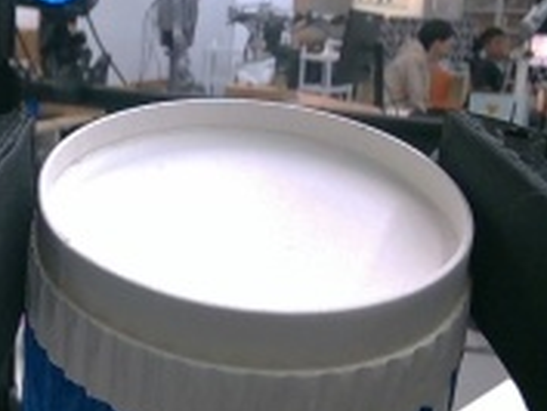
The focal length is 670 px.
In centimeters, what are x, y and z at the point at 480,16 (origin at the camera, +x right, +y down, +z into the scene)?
(167.4, -155.7, 567.2)

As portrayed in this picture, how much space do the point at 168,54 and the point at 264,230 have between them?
4187mm

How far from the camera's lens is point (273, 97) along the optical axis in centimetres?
245.3

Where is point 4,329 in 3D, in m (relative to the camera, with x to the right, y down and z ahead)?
(-0.035, 0.016, 0.085)

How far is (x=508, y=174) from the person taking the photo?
0.09m

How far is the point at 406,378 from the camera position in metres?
0.08

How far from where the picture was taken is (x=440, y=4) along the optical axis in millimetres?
5760

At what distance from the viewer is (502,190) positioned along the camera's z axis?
0.311 feet

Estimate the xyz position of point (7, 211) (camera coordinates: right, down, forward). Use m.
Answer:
(-0.035, 0.001, 0.084)

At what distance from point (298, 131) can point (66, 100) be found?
106.5 centimetres

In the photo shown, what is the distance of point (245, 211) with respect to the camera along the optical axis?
0.09 m

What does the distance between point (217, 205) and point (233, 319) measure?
1.00 inches

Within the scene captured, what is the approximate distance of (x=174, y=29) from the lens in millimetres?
4058

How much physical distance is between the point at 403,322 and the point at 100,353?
34mm

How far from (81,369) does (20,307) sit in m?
0.02

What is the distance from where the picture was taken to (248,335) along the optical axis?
0.235ft

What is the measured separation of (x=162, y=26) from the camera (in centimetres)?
409.8

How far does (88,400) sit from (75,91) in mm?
1088
